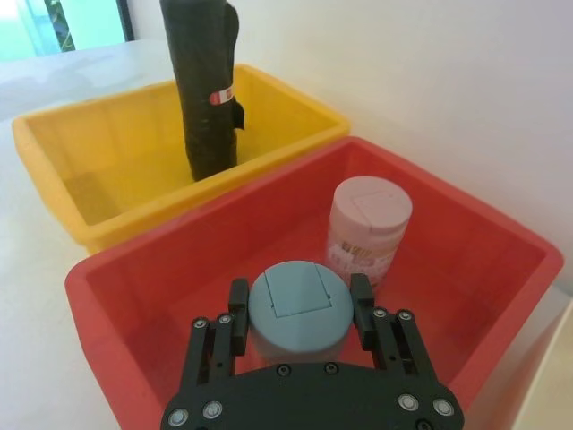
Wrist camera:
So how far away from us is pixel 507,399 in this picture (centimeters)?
19.2 cm
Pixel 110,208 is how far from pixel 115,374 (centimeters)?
20.9 cm
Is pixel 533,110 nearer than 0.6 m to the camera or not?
Yes
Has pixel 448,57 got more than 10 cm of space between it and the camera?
Yes
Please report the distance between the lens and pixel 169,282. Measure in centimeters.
23.7 cm
